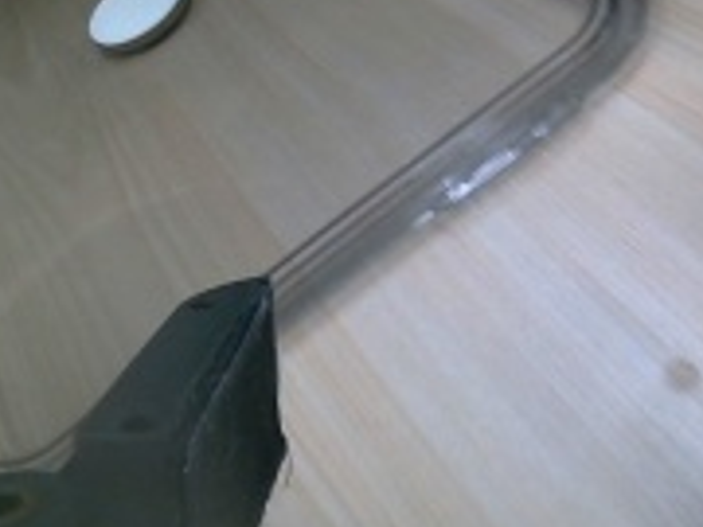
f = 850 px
How far are the surface at 494,72 and the surface at 638,165 from each other? Answer in a sentence.
My estimate is 49 millimetres.
What depth does the camera see the surface at 638,165 at? Answer in a sentence.
The camera is 173 millimetres from the surface at 638,165.
Work out how far the surface at 494,72 is from the camera's viewpoint. Answer in a sentence.
I'd estimate 206 millimetres.
The surface at 17,138 to the surface at 267,364, how far? Answer in a sentence.
It comes to 215 millimetres.
Can you tell if the surface at 17,138 is closer to the camera than the surface at 306,521?
no
Which sits further from the lens, the surface at 60,423 or the surface at 673,181? Tell me briefly.
Probably the surface at 60,423.
